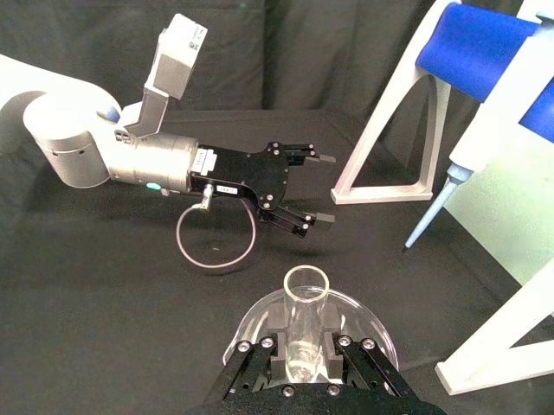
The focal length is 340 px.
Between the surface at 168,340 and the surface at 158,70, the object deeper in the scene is the surface at 168,340.
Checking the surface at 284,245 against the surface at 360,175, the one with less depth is the surface at 284,245.
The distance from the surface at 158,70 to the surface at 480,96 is twenty-eight centimetres.
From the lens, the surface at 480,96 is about thirty-one centimetres away.
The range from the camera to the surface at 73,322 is thirty-three centimetres.
